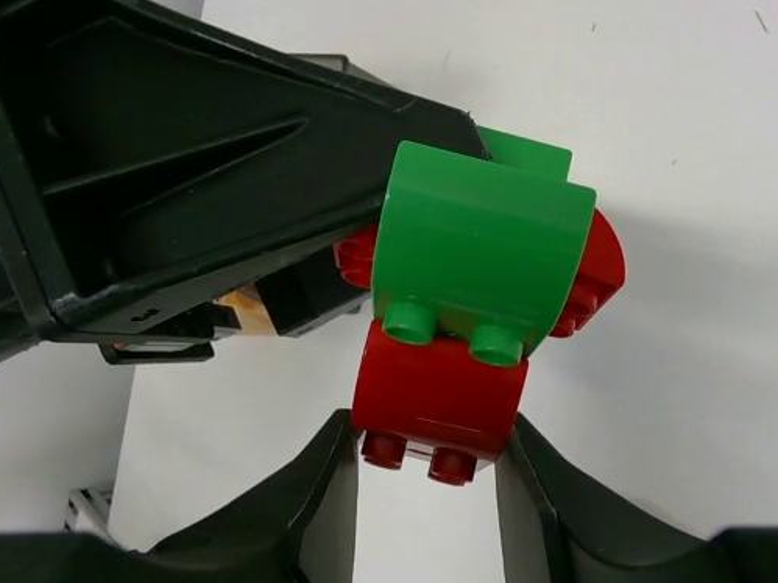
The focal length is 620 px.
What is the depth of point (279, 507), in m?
0.09
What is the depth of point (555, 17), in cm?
34.3
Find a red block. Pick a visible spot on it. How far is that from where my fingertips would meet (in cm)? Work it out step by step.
Where the fingertips would meet: pixel (430, 421), depth: about 14.9 cm
Red block: pixel (432, 395), depth: about 12.1 cm
Ahead = object depth - fingertip depth = 12.1 - 14.9 = -2.8 cm
Right of the fingertips: about 0.1 cm
Down from the fingertips: about -0.9 cm
Straight-line distance = sqrt(ahead^2 + right^2 + down^2) = sqrt((-2.8)^2 + 0.1^2 + (-0.9)^2) = 2.9 cm
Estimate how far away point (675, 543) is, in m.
0.07
